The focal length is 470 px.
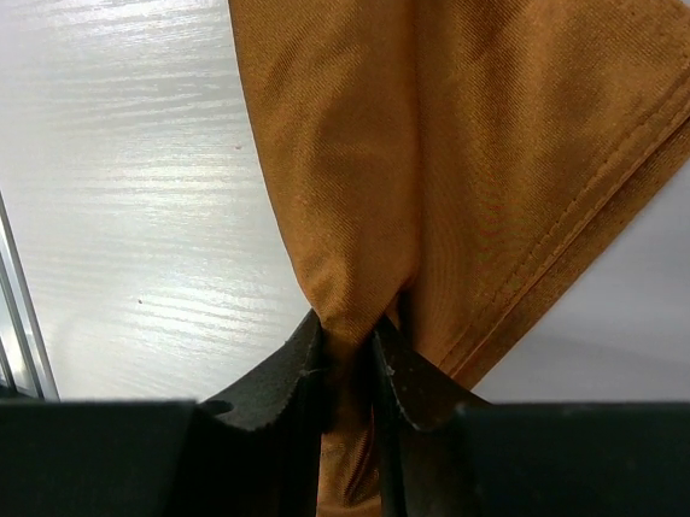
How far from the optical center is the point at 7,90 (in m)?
0.212

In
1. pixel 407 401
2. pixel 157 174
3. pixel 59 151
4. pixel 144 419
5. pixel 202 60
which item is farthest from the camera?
pixel 59 151

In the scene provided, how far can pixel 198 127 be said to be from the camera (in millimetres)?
167

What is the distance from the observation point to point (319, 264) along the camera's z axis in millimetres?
122

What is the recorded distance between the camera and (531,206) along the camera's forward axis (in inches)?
4.75

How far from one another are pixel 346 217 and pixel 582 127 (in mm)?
59

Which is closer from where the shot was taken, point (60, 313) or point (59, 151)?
point (59, 151)

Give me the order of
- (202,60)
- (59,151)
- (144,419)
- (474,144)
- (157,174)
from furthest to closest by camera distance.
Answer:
(59,151) → (157,174) → (202,60) → (474,144) → (144,419)

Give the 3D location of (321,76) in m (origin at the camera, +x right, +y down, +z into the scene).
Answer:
(-0.006, -0.043, 0.111)

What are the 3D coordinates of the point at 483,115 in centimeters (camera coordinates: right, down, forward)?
(3.5, -3.7, 11.9)

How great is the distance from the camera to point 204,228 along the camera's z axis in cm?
18.1

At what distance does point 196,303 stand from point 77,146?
85mm

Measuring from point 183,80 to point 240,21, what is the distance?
0.050m

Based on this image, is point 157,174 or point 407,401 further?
point 157,174

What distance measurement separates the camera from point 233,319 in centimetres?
18.9

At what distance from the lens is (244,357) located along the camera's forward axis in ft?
0.633

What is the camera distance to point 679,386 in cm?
11.8

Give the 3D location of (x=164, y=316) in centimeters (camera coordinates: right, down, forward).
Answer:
(-8.0, 2.6, 21.0)

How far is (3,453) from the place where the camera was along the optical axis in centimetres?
3.2

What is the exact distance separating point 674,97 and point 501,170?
0.130ft

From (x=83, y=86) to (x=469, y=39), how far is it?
0.506ft

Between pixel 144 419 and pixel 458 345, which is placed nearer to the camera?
pixel 144 419

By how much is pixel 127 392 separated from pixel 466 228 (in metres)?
0.201
